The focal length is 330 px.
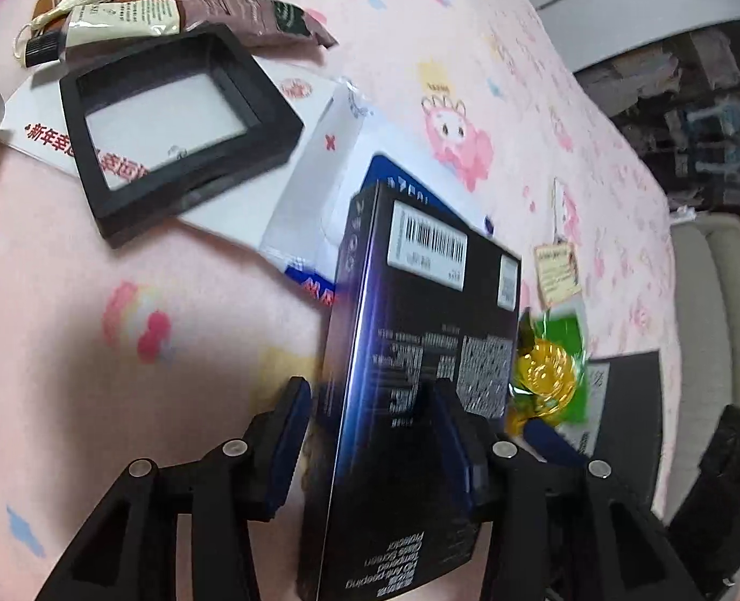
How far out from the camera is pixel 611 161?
700 millimetres

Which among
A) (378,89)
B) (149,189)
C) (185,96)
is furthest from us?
(378,89)

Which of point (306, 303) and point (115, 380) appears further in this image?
point (306, 303)

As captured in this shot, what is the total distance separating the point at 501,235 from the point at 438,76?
0.13 metres

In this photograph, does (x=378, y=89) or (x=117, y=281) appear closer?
(x=117, y=281)

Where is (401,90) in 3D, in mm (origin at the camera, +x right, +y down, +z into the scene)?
(19, -129, 173)

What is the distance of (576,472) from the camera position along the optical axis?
67 mm

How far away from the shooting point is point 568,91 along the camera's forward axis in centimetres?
56.7

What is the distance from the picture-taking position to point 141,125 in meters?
0.08

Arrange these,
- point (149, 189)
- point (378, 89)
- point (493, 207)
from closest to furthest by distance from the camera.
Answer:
point (149, 189) → point (378, 89) → point (493, 207)

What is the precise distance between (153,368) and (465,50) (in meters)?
0.33

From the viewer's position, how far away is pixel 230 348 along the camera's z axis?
10.2 cm

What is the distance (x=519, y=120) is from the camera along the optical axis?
0.28 meters

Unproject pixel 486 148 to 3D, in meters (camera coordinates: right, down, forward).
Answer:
(0.089, -0.116, 0.224)

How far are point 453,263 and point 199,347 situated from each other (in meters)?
0.10

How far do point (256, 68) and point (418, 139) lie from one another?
10.7 cm

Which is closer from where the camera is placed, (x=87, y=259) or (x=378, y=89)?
(x=87, y=259)

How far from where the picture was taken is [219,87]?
0.335 feet

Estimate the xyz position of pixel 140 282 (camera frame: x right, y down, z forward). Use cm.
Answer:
(-7.1, -0.6, 8.5)

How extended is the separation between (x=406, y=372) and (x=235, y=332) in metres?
0.06

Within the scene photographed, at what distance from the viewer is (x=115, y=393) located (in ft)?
0.25

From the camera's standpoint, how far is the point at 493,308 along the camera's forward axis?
0.15 meters

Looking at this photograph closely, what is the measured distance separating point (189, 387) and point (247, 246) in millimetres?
49
